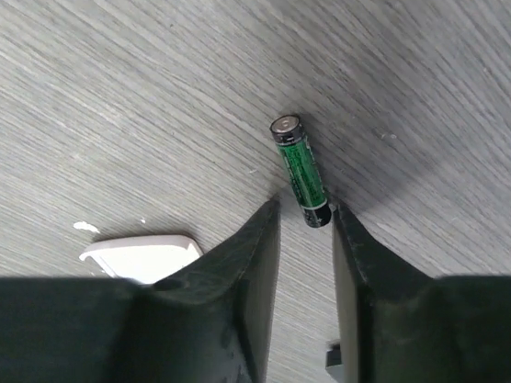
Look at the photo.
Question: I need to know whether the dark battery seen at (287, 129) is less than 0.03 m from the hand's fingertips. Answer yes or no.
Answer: no

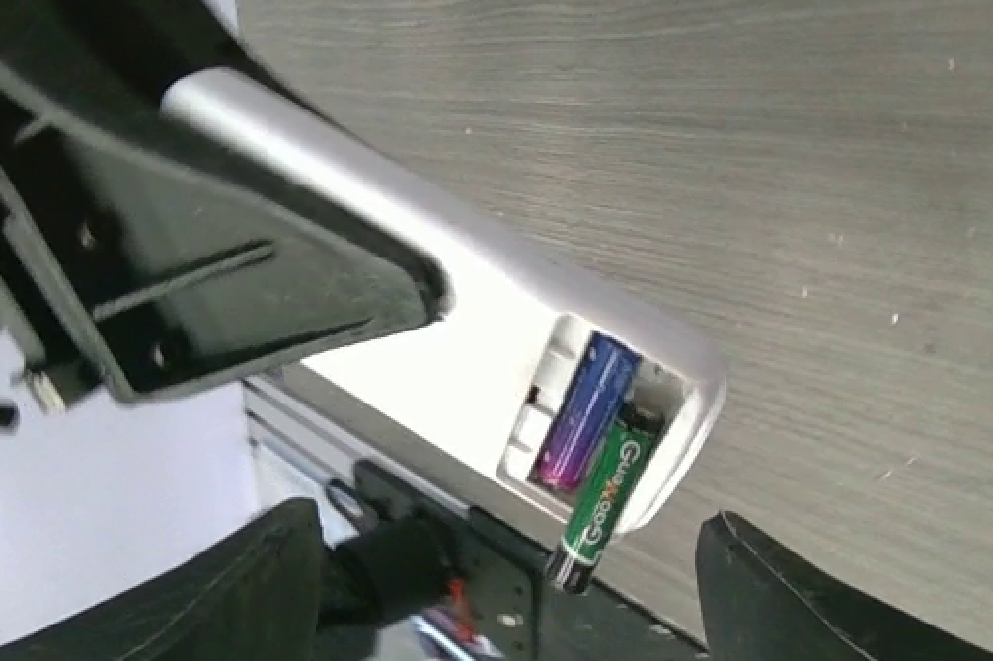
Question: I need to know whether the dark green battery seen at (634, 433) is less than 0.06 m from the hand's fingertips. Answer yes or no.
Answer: yes

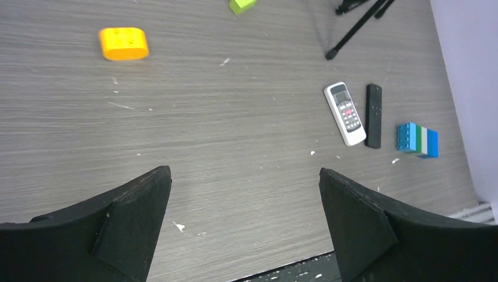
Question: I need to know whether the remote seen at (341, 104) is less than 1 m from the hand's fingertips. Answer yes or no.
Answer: yes

